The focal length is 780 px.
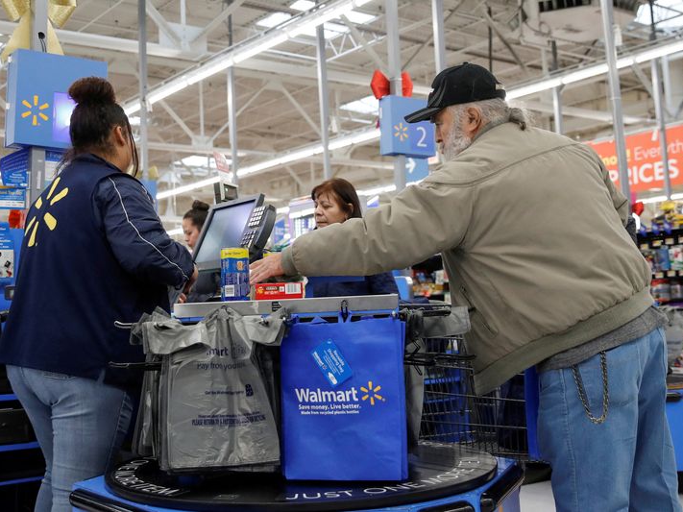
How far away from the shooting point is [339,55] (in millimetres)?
12531

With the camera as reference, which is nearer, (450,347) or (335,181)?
(450,347)

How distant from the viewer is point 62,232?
2.22 meters

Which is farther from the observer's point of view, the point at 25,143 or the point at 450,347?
the point at 25,143

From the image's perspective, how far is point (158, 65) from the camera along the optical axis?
1580 cm

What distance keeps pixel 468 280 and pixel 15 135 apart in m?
2.95

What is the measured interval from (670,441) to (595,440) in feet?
1.13

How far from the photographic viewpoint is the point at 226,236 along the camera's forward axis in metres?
2.98

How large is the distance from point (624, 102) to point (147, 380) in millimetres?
19236

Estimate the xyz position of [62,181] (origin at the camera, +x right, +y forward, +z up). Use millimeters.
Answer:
(-831, 2307, 224)

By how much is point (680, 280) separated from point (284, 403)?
660 centimetres

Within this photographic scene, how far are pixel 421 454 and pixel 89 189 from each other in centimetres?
121

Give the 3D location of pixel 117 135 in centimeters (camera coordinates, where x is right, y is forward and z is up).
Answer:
(-69, 238, 37)

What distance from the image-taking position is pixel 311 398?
1869 millimetres

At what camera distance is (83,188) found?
2235 mm

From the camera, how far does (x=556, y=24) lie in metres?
9.75

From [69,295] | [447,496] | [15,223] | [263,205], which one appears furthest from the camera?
[15,223]

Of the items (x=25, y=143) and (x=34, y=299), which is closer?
(x=34, y=299)

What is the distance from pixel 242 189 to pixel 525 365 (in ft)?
82.1

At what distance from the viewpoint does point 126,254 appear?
216cm

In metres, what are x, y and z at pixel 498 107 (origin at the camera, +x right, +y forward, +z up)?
(0.44, 2.16, 0.41)

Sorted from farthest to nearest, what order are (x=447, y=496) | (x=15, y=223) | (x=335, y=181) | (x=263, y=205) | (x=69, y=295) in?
(x=15, y=223) → (x=335, y=181) → (x=263, y=205) → (x=69, y=295) → (x=447, y=496)

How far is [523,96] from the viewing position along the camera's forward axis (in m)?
13.9
